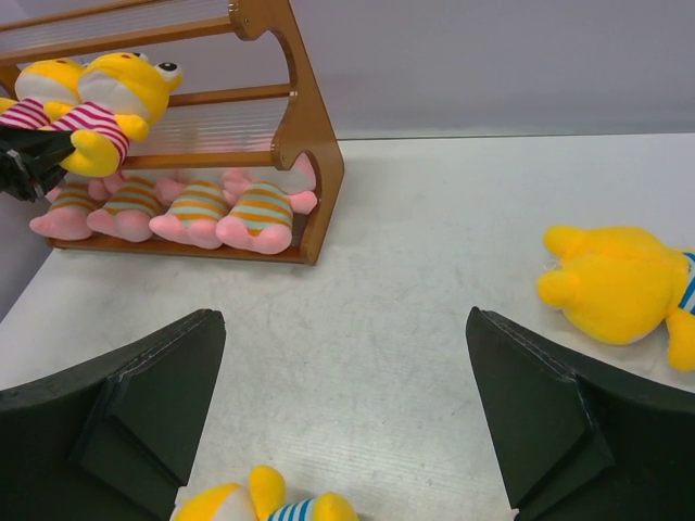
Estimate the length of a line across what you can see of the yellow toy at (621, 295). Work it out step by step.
Actual size: about 11.2 cm
Endpoints: (605, 341), (645, 231)
Size in pixels = sqrt((645 - 605)^2 + (341 - 231)^2) = 117 px
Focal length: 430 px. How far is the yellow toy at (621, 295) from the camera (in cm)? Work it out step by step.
Depth = focal length * actual size / size in pixels = 430 * 11.2 / 117 = 41.2 cm
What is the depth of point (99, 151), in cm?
50.1
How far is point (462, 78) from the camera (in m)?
0.602
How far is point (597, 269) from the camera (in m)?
0.396
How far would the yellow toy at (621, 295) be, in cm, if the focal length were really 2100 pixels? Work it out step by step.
Depth = focal length * actual size / size in pixels = 2100 * 11.2 / 117 = 201.0 cm
